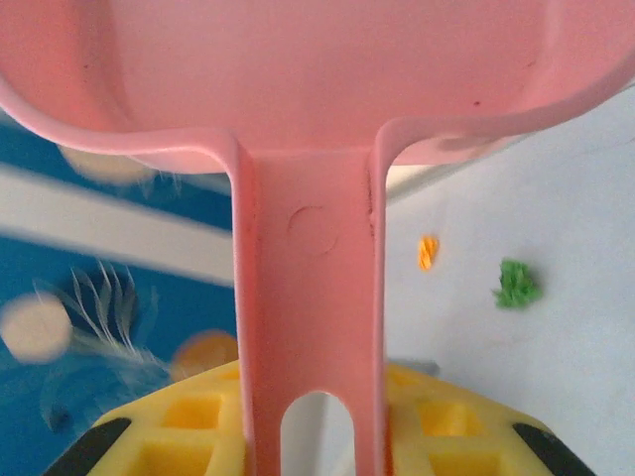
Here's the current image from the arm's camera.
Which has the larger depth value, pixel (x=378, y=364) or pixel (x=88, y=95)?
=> pixel (x=88, y=95)
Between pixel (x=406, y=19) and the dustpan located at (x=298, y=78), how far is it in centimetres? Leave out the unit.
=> 3.4
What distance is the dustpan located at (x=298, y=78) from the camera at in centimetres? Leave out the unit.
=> 10.6
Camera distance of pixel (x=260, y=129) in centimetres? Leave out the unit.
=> 10.7
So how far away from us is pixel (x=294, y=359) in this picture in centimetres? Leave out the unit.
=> 6.9
